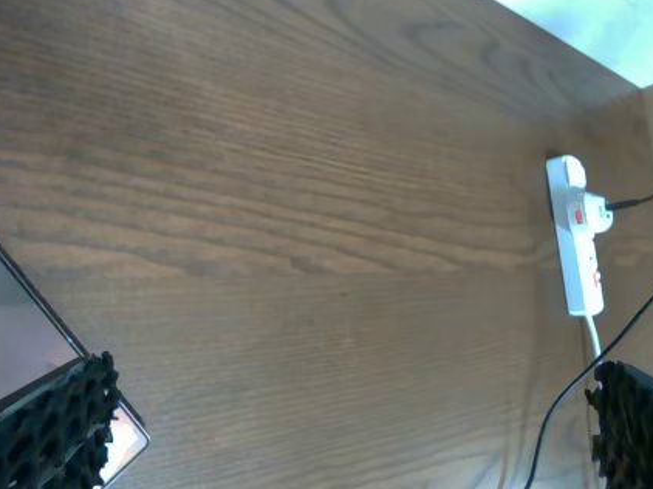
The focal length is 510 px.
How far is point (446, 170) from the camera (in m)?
0.525
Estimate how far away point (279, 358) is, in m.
0.352
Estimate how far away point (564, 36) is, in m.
0.789
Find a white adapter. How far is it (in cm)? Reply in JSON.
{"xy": [582, 215], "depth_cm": 62.6}
